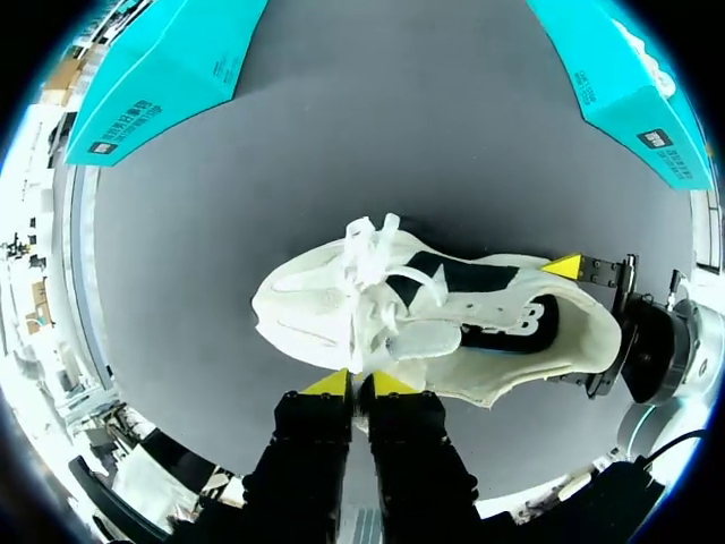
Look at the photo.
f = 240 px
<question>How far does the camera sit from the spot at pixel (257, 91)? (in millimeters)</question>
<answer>190 mm</answer>
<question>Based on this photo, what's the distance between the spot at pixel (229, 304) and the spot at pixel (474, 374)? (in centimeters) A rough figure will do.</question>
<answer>25 cm</answer>
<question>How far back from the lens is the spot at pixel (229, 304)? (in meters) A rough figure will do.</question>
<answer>0.24 m</answer>
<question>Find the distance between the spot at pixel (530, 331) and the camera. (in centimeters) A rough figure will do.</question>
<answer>16 cm</answer>
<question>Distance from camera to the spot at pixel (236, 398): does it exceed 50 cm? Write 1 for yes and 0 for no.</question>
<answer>0</answer>
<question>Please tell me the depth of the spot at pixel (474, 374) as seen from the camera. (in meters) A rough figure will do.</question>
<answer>0.16 m</answer>
